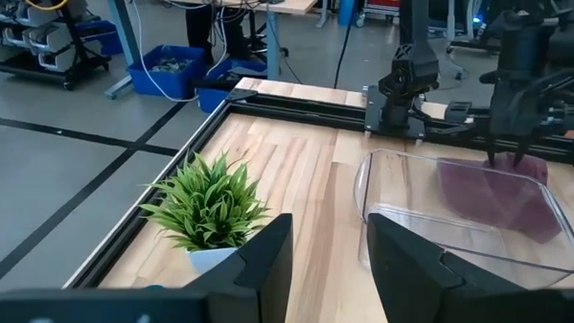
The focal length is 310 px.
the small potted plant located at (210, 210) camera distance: 32.1 centimetres.
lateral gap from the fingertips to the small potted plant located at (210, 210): Left: 10.7 centimetres.
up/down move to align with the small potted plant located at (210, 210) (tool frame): Down: 8.8 centimetres.
